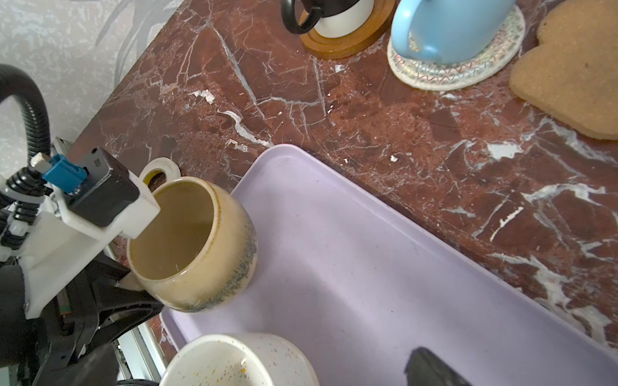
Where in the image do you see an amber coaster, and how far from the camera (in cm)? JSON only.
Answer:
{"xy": [348, 39], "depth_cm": 33.7}

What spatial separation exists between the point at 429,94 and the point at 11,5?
60.7 centimetres

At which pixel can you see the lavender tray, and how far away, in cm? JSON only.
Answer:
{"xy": [392, 269], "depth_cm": 25.0}

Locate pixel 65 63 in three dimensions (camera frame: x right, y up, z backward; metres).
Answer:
(-0.445, 0.223, -0.464)

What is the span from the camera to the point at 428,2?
23.0 cm

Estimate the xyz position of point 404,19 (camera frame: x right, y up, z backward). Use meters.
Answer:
(0.063, 0.111, -0.215)

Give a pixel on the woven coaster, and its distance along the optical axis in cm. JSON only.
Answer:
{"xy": [455, 71], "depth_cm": 29.0}

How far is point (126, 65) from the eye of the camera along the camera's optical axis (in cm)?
54.3

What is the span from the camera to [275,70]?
37.2 centimetres

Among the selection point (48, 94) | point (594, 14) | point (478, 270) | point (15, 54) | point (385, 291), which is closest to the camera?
point (478, 270)

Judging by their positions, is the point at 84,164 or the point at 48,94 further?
the point at 48,94

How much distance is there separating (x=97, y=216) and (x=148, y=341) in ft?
0.687

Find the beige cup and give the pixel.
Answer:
(194, 245)

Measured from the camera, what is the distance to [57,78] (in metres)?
0.466

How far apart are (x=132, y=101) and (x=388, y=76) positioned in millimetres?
408

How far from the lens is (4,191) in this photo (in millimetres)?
119

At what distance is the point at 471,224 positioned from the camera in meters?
0.249

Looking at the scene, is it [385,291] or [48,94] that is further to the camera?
[48,94]

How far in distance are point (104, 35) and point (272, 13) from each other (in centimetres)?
34.0

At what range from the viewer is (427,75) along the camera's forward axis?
0.297m

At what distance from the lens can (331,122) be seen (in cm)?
32.0
